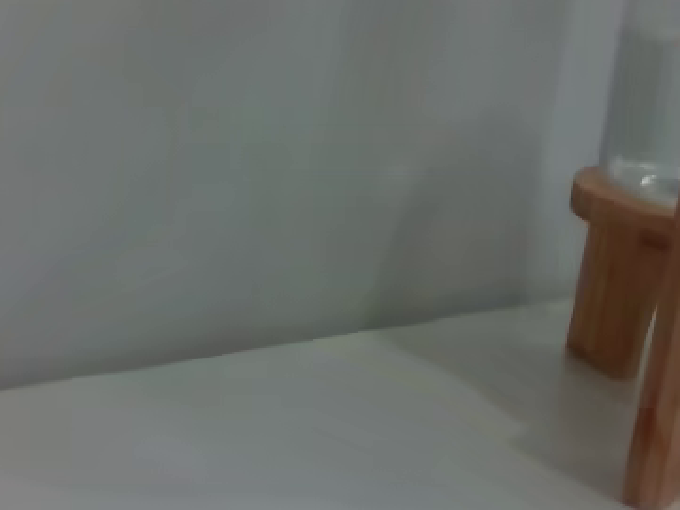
**Question:** Based on this photo, what's the distance between the spot at pixel (294,335) and the spot at pixel (123,292), in cm? A rough figure will do.
**Answer:** In the real scene, the spot at pixel (294,335) and the spot at pixel (123,292) are separated by 10 centimetres, point to point.

**Question:** Is the spot at pixel (29,198) less than 34 centimetres from the camera? True or false?
**Answer:** false

**Question:** how much deeper in the frame is the spot at pixel (507,213) than the spot at pixel (607,177)
I need it in cm. A rough figure will do.
**Answer:** The distance from the camera to the spot at pixel (507,213) exceeds that to the spot at pixel (607,177) by 16 centimetres.

**Question:** What's the distance from my viewpoint to the spot at pixel (294,335), in cm? A rough figure will do.
**Answer:** From the lens, the spot at pixel (294,335) is about 56 centimetres away.

**Question:** From the camera's viewpoint, is the spot at pixel (123,292) closer in than the spot at pixel (564,44)? True or false?
**Answer:** true

**Question:** Depth of the spot at pixel (370,136) from the viewer, in cm? A rough figure will do.
**Answer:** The distance between the lens and the spot at pixel (370,136) is 55 centimetres.

